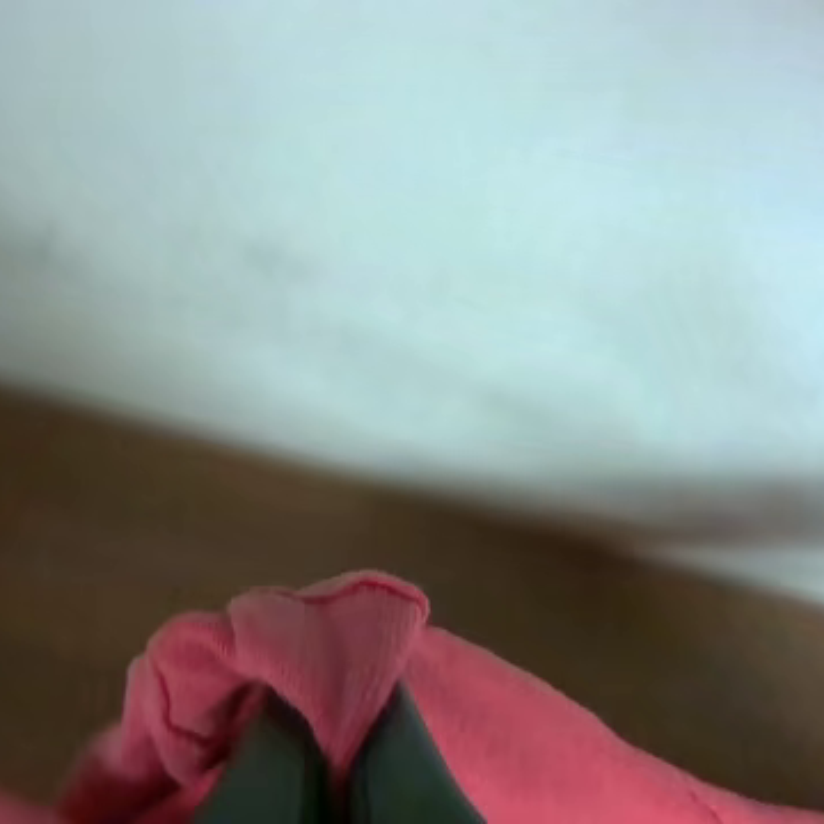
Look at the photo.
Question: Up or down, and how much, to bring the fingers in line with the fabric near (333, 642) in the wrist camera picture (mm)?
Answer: 11 millimetres up

